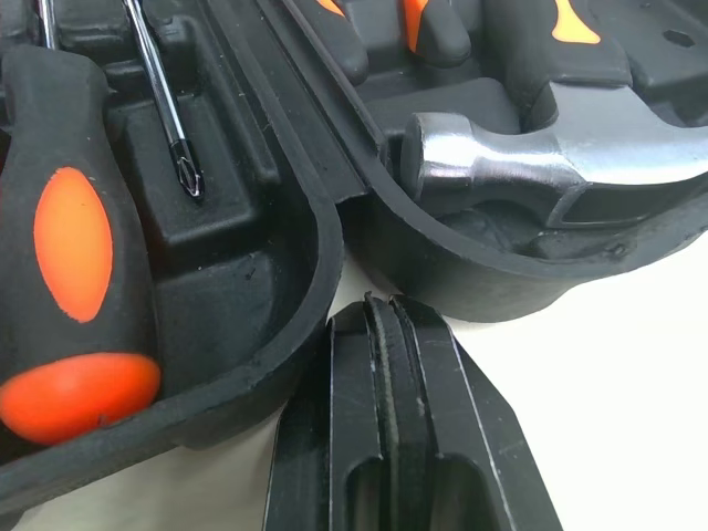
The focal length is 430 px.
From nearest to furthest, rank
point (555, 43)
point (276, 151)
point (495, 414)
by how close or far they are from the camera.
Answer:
point (495, 414)
point (276, 151)
point (555, 43)

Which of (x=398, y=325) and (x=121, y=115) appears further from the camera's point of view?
(x=121, y=115)

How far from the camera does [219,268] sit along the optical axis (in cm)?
10.3

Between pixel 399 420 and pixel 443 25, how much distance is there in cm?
11.3

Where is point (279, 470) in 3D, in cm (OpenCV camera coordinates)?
(-1.0, 2.7, 5.7)

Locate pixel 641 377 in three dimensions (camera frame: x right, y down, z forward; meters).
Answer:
(0.066, 0.026, 0.099)

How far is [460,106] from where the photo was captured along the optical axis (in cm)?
11.5

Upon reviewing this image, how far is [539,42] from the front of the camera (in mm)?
116

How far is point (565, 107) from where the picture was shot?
0.105 metres

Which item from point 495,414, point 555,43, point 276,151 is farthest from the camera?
point 555,43

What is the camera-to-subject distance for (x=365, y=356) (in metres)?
0.069

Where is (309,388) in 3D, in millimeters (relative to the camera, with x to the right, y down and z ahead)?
(-7, 19, 68)

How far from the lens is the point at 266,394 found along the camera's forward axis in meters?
0.066

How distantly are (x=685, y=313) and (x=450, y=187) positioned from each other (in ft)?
0.228

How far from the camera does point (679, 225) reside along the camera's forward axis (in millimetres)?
91

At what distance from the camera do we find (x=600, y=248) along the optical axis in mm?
97

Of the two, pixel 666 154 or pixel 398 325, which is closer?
pixel 398 325

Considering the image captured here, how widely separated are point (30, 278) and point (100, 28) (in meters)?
0.080

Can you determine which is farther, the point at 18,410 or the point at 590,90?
the point at 590,90

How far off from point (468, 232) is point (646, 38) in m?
0.089

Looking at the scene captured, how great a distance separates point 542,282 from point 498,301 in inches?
0.50

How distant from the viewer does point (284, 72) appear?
107 millimetres

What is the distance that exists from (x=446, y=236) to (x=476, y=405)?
0.033m
